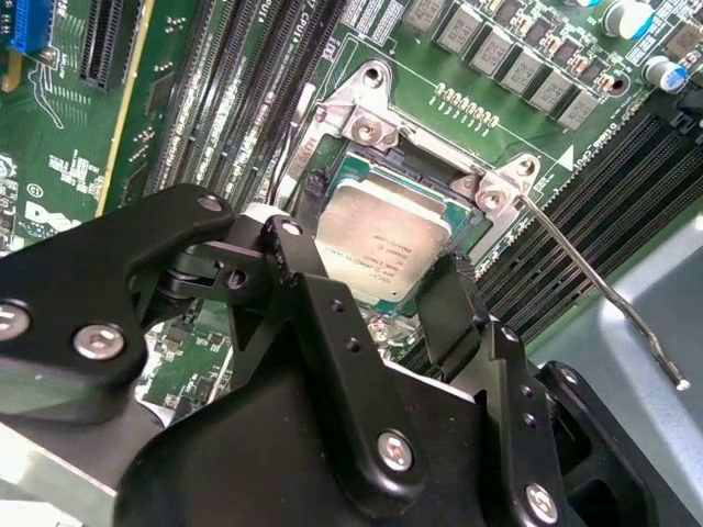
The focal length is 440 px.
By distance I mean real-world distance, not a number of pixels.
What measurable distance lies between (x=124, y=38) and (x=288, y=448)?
113 mm

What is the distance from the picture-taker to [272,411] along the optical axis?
2.64 inches

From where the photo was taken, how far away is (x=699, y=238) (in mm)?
149

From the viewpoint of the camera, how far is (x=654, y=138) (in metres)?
0.129

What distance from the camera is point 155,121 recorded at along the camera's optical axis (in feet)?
0.392

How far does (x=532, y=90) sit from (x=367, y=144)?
0.158 ft

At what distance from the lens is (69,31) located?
11.8 centimetres

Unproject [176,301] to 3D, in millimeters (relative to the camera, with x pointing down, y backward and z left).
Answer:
(9, -100, 40)

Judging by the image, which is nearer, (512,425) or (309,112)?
(512,425)

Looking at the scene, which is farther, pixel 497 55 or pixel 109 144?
pixel 109 144

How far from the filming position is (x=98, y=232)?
7.9cm

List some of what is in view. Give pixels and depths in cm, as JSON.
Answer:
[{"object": "thin metal locking lever", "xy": [615, 298], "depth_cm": 10.1}, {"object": "cpu", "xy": [385, 247], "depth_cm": 14.7}]

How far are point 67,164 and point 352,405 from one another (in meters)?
0.131

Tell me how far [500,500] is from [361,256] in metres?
0.093

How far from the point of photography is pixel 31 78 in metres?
0.125

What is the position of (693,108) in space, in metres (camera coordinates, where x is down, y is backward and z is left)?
(-0.039, -0.110, -0.088)

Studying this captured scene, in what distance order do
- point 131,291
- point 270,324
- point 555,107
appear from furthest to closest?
point 555,107, point 270,324, point 131,291

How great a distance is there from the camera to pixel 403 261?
151mm
